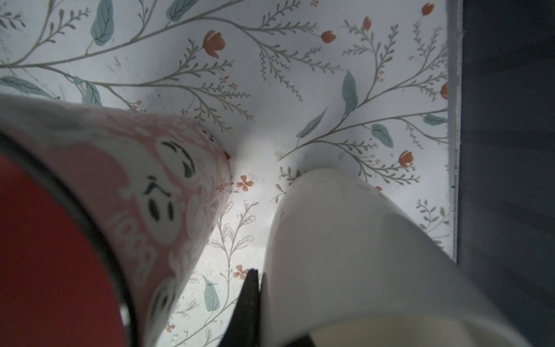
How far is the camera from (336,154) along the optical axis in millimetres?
149

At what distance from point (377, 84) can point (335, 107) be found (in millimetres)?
33

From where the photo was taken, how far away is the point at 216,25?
0.435 feet

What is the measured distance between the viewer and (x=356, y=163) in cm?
15.1

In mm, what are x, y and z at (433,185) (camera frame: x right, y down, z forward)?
(131, 11, 154)

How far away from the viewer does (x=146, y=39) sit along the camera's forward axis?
134 mm

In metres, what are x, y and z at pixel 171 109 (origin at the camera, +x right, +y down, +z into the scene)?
(-0.072, -0.042, 0.143)

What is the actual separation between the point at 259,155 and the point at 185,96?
0.066m

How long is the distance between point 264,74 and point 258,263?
0.142 meters

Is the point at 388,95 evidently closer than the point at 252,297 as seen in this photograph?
No

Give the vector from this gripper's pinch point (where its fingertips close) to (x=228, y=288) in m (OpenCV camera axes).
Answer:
(-0.036, 0.046, 0.076)

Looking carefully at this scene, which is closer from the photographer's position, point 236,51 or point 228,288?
point 236,51

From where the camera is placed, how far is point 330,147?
5.84 inches

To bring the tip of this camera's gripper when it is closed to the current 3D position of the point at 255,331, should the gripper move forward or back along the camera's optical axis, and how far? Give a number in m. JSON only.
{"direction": "back", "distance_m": 0.030}

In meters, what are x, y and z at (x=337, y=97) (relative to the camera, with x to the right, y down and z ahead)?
(0.050, -0.050, 0.142)

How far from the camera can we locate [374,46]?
0.445 ft

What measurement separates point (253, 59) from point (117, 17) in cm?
9.5

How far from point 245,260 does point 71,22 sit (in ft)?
0.668

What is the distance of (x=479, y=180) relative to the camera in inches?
6.98

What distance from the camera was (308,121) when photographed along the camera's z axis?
145 mm

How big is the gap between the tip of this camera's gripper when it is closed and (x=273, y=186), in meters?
0.071

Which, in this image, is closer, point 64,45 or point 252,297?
point 252,297

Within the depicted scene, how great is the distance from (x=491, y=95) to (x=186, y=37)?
240mm

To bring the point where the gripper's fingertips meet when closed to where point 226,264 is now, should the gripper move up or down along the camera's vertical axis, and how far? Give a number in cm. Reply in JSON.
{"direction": "down", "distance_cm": 2.4}

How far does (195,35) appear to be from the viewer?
0.438 feet
